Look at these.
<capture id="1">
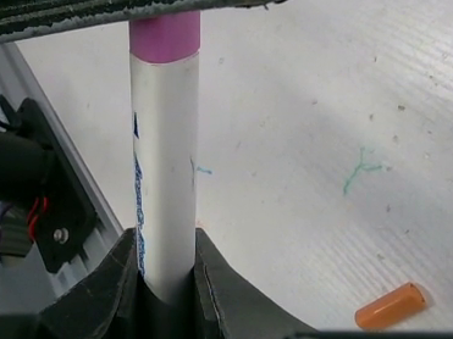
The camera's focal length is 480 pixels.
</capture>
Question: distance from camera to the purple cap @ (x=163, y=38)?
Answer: 7.7 cm.

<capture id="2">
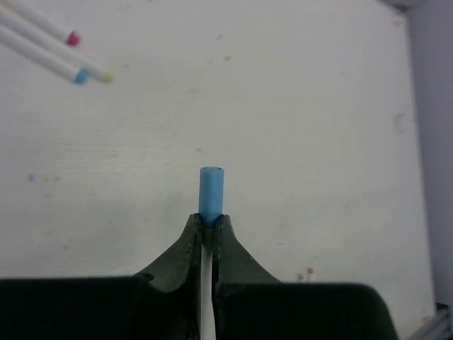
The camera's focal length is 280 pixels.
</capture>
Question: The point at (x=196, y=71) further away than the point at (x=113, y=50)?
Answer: Yes

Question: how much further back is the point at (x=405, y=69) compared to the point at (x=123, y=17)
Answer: Looks like 35.3 cm.

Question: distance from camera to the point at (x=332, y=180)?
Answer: Roughly 44.4 cm from the viewpoint.

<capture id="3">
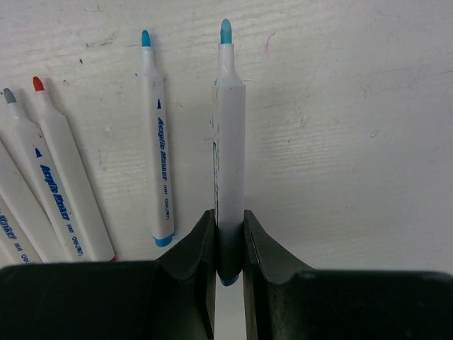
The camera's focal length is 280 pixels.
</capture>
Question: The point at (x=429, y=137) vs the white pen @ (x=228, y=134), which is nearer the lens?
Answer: That would be the white pen @ (x=228, y=134).

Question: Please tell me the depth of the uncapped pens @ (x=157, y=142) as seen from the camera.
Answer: It's about 14.3 cm away.

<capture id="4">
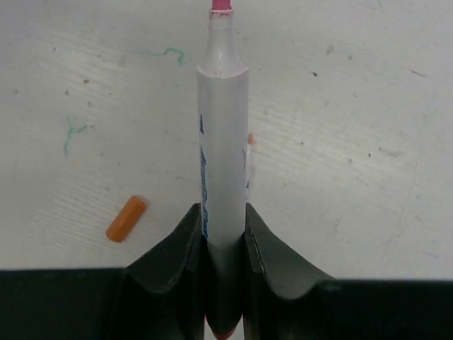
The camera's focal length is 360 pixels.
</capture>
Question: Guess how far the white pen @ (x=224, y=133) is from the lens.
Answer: 10.3 cm.

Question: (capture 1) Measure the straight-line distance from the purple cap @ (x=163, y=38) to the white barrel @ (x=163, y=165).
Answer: Around 2.3 cm, point to point.

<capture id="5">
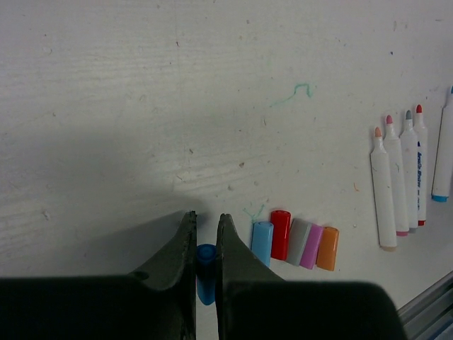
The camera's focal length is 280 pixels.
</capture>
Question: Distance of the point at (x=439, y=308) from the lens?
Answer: Its depth is about 32.0 cm.

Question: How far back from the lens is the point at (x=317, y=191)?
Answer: Looks like 19.8 cm.

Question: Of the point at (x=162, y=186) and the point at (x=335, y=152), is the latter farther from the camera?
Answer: Yes

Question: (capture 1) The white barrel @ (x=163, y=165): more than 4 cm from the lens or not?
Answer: Yes

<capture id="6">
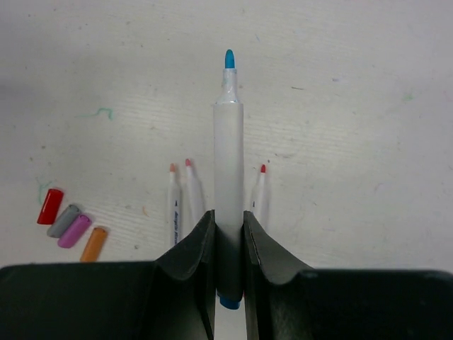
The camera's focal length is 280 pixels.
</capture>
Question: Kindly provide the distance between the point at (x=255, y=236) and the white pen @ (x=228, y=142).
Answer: About 3.8 cm apart.

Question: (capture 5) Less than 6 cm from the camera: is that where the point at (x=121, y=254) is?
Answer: No

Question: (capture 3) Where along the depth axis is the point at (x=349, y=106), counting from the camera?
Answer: That's 14.5 cm.

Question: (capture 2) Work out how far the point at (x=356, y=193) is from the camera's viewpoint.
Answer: Looks like 48.0 cm.

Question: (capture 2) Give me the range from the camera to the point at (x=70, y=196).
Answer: Close to 23.7 cm.

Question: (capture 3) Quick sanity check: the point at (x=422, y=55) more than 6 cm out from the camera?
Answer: Yes

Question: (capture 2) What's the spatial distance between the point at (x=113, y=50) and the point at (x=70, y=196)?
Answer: They're about 14.4 cm apart.

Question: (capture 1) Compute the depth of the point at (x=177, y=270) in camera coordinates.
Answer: Approximately 10.0 cm.

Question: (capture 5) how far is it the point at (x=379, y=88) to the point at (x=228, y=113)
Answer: The distance is about 13.5 cm.

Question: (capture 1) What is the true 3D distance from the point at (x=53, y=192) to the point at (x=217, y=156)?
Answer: That's roughly 18.0 cm.

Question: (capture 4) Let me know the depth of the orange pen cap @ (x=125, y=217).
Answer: About 23.5 cm from the camera.

